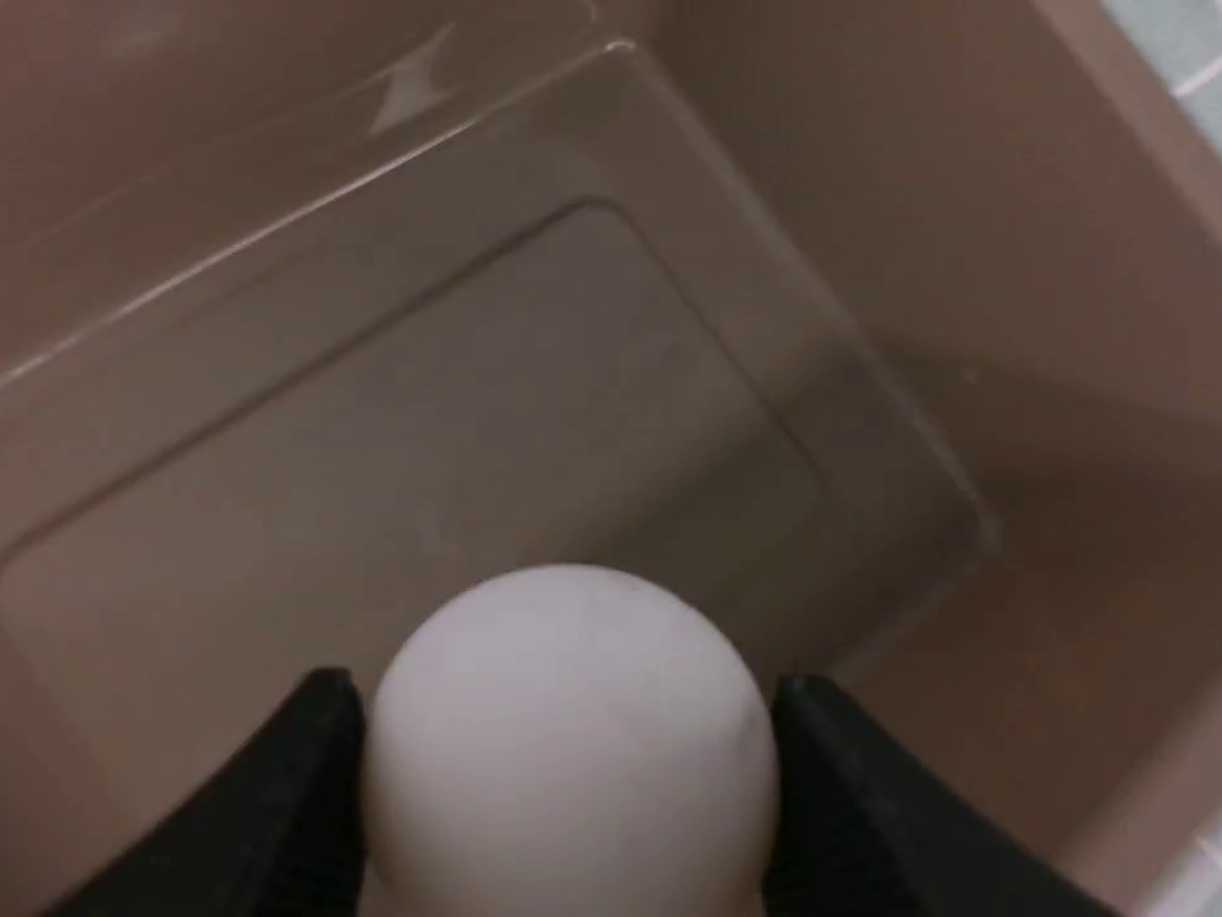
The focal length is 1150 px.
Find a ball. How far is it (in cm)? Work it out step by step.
Pixel: (568, 759)
Endpoints: (367, 741), (773, 741)
Span in the image = 773 - 367 = 406 px
Physical span ~ 3.8 cm
Depth = focal length * physical span / span in the image = 1150 * 3.8 / 406 = 10.8 cm
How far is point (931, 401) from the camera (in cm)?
31.5
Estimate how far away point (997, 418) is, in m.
0.300
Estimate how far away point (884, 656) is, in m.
0.294
